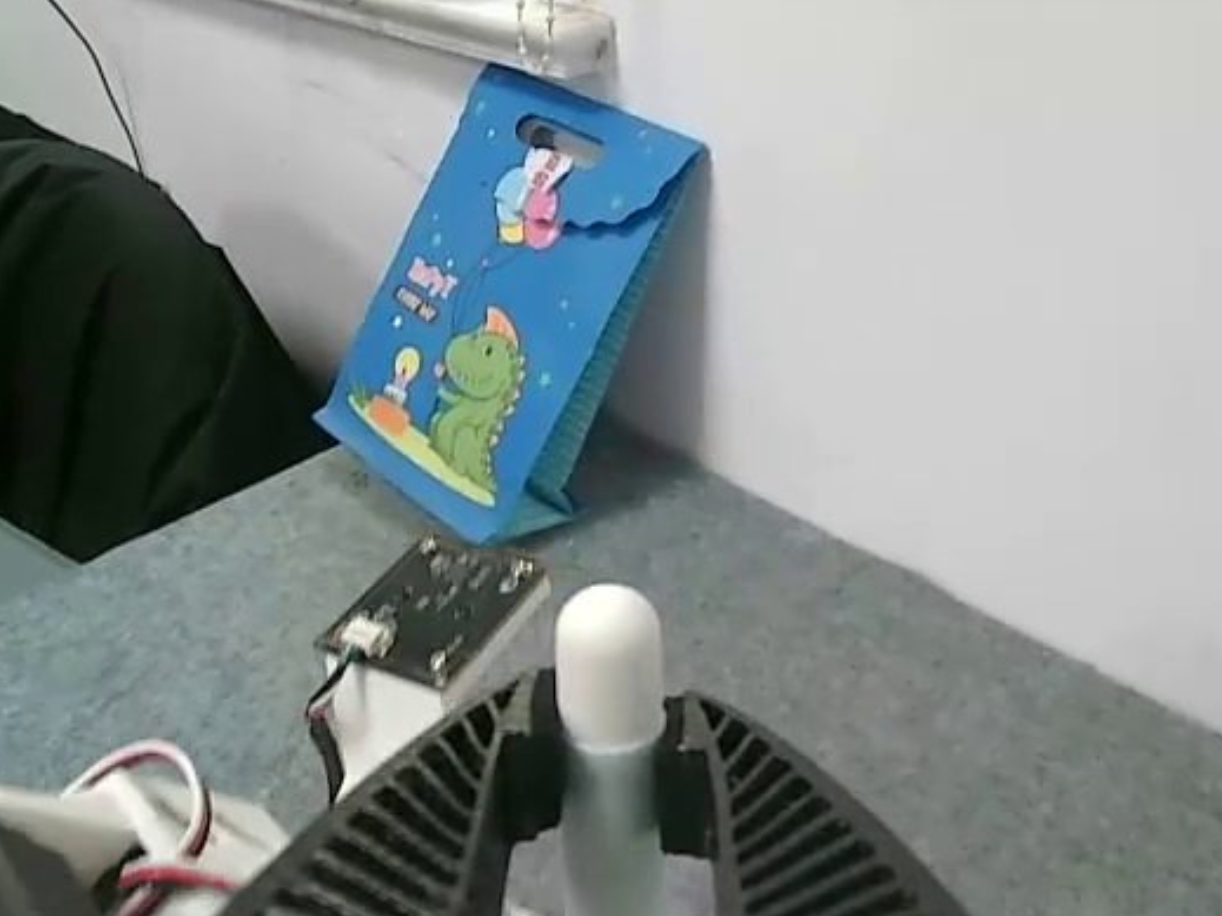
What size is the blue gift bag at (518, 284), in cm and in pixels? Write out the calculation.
Real size ≈ 27.4 cm
Endpoints: (426, 509), (595, 100)
Size in the image = sqrt((595 - 426)^2 + (509 - 100)^2) = 443 px
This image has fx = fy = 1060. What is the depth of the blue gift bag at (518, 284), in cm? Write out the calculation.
Distance = focal length * real size / size in the image = 1060 * 27.4 / 443 = 65.6 cm
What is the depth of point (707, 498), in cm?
68.1
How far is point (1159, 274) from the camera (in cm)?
46.5
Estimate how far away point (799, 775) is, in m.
0.109
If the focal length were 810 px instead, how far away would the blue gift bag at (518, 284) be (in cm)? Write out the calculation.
Distance = focal length * real size / size in the image = 810 * 27.4 / 443 = 50.1 cm
